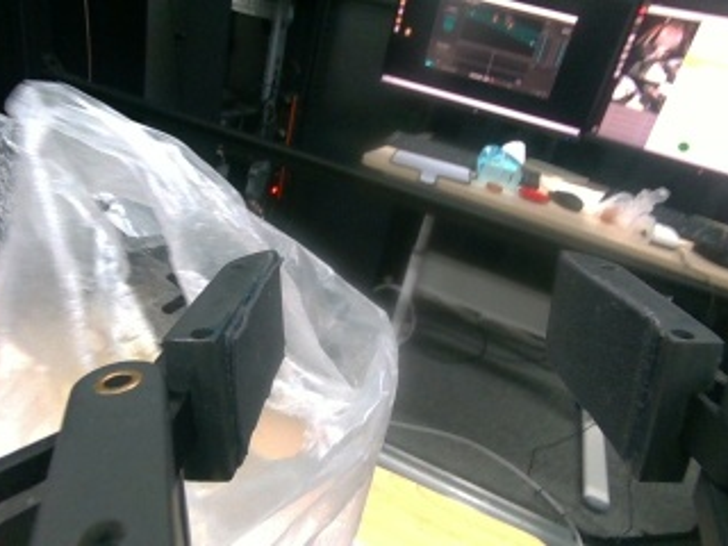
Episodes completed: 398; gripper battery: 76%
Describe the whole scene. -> A black gripper with two open jaws is in the foreground, with a large translucent plastic bag on the left and a yellowish surface below. Behind it, a wooden-topped desk holds a blue bottle and assorted small items in front of two lit screens. The floor is dark, with cables and a pale desk leg visible.
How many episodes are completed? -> 398 episodes
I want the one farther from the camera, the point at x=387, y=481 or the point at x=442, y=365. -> The point at x=442, y=365.
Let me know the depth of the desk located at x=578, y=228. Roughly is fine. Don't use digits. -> One hundred six centimetres.
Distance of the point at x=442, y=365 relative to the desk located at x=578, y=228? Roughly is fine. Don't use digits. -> Eighty-four centimetres.
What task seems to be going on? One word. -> Bagging
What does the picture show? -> Two black gripper jaws are open beside a clear plastic bag, with a cluttered desk and lit screens in the background.
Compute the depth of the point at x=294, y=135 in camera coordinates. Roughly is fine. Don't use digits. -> Two hundred one centimetres.
